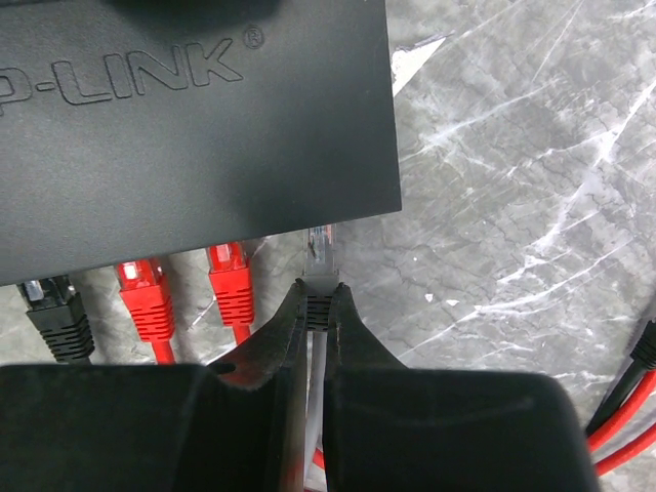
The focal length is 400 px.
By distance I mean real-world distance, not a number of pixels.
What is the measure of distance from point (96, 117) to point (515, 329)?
179 millimetres

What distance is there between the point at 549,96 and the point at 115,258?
15.8 cm

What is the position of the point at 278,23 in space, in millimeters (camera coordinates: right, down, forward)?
(-15, -57, 103)

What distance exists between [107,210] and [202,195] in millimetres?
26

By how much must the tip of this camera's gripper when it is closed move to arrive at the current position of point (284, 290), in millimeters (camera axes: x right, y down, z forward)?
(-15, 0, 8)

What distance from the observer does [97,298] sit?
0.145m

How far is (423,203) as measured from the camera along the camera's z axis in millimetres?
154

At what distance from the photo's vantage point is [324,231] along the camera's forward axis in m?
0.137

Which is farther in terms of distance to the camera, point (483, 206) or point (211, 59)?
point (483, 206)

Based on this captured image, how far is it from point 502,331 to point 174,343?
0.141 m

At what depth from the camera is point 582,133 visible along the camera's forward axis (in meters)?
0.156

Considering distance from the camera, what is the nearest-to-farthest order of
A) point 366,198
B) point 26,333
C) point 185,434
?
point 185,434, point 366,198, point 26,333

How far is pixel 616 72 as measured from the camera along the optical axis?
0.491 ft

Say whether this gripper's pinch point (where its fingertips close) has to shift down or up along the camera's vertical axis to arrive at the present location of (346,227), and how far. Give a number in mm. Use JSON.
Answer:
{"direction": "up", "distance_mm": 25}

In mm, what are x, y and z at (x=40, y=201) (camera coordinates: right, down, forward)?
(-80, -11, 108)

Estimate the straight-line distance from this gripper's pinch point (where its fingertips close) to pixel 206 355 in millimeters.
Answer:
54

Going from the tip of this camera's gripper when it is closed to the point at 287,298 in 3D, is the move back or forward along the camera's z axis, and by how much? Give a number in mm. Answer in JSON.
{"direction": "back", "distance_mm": 27}

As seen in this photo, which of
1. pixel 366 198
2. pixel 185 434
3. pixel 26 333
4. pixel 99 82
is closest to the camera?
pixel 185 434

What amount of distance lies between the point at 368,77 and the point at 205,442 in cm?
10.0

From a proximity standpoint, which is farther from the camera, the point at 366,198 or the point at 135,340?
the point at 135,340

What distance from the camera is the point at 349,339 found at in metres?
0.092

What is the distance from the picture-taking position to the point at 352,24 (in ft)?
0.348

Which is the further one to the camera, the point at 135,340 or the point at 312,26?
the point at 135,340

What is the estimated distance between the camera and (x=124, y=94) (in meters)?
0.102

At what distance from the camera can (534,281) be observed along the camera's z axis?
0.577ft

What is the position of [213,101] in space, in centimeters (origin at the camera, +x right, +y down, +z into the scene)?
(-3.2, -3.8, 10.7)
